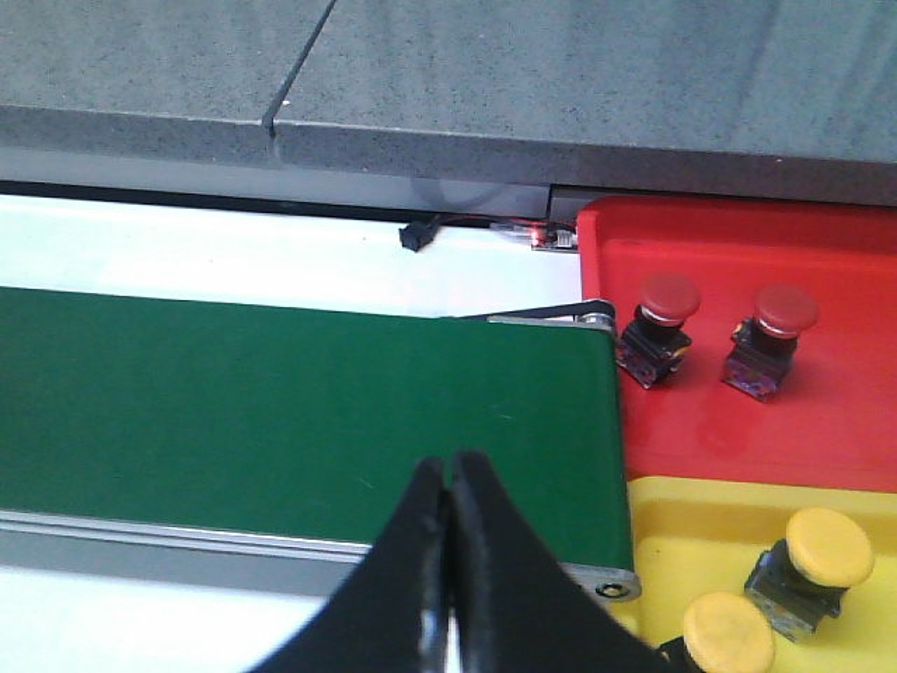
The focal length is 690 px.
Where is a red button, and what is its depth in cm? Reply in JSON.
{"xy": [786, 311], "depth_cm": 41.6}
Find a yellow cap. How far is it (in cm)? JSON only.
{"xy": [830, 547], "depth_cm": 31.7}
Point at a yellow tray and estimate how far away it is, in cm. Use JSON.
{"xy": [702, 532], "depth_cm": 39.5}
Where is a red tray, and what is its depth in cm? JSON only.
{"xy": [827, 433], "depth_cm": 44.6}
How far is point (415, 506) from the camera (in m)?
0.093
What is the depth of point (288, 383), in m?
0.393
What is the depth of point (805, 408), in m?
0.460
